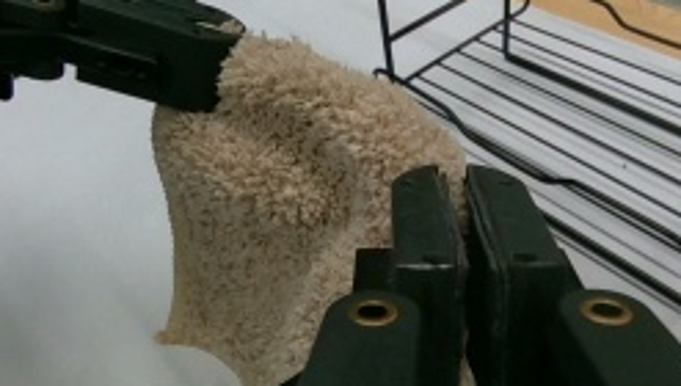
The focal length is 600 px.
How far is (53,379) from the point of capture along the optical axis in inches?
11.33

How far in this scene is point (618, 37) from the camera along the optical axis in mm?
443

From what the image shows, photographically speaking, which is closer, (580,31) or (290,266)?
(290,266)

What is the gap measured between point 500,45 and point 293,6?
0.611ft

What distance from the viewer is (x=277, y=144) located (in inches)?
6.32

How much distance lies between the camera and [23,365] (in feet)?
0.97

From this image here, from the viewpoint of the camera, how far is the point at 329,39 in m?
0.47

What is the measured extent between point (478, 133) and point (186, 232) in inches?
8.88

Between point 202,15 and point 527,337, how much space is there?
13.3 centimetres

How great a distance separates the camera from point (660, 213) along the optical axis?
0.29 m

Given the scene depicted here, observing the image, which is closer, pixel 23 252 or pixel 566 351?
pixel 566 351

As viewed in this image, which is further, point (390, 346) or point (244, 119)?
point (244, 119)

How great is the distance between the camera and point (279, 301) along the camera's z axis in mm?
175

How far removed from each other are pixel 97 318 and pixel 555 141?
10.46 inches

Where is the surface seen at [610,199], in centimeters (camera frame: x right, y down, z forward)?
(14.3, 0.4, 30.5)

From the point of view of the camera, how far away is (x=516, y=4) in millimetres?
462

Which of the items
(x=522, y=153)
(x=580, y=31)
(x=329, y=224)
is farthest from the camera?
(x=580, y=31)

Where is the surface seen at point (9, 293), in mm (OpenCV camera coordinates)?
(-171, 52, 330)

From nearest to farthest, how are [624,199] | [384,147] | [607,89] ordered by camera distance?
1. [384,147]
2. [624,199]
3. [607,89]

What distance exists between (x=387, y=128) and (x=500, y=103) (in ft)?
0.89

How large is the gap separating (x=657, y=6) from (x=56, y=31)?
0.47m

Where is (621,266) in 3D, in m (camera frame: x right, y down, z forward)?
(0.134, 0.035, 0.275)

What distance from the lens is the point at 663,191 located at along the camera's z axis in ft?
1.00
